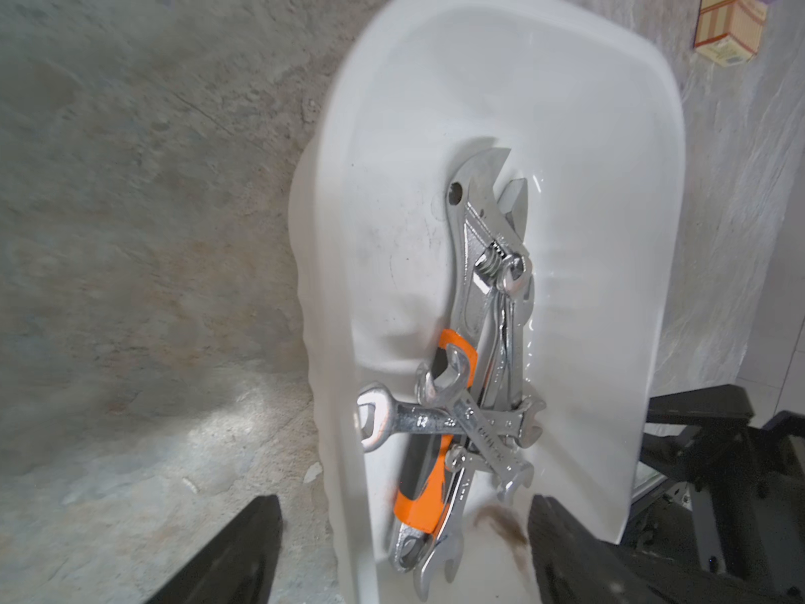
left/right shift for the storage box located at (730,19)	Right 217 millimetres.
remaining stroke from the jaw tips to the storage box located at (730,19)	225 millimetres.
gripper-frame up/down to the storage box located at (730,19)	Up 151 millimetres.
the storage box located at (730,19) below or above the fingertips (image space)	Above.
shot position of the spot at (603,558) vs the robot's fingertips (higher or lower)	Lower.
